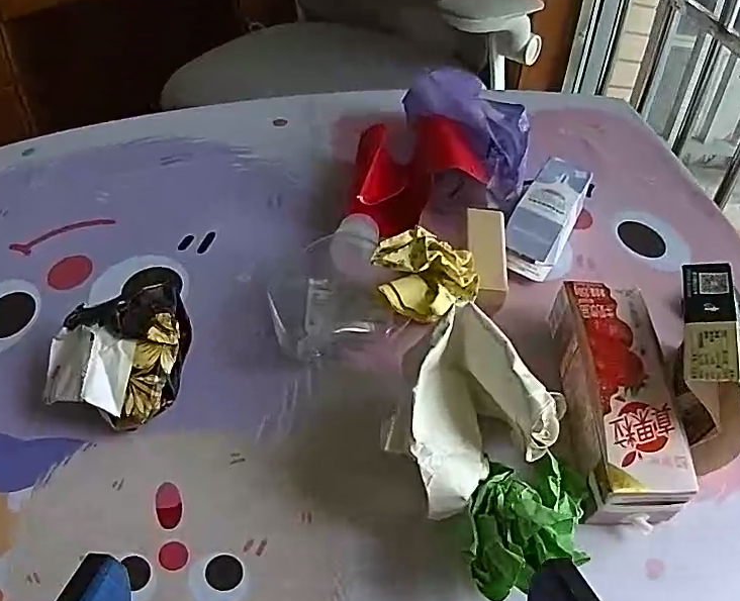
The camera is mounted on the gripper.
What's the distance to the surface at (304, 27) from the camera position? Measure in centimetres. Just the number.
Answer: 122.6
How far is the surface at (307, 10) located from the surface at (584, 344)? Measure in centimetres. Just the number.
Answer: 118.3
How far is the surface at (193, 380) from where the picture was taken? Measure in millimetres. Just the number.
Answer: 379
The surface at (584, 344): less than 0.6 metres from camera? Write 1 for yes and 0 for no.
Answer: 1
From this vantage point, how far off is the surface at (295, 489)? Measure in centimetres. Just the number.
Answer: 33.4
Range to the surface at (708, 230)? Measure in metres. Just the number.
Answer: 0.539
